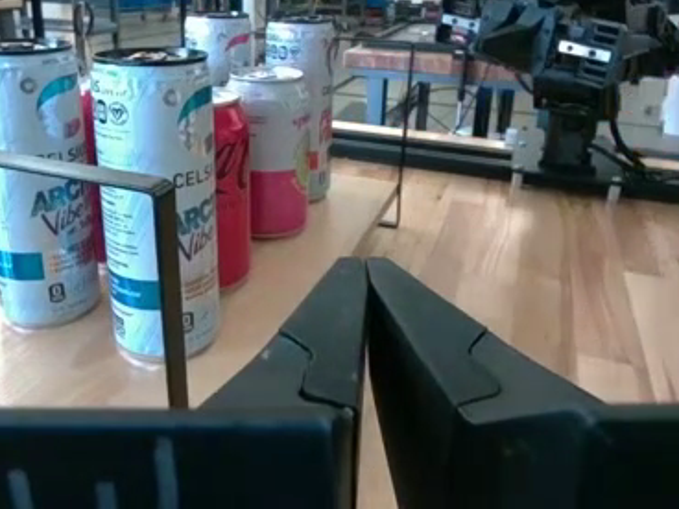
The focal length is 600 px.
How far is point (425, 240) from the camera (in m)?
0.57
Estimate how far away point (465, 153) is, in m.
0.80
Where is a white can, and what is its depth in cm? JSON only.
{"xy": [19, 74], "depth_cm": 28.7}
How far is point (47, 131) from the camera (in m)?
0.30
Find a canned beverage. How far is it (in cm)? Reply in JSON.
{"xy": [216, 30], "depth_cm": 49.9}
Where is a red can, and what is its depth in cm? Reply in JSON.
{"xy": [231, 131], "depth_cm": 34.9}
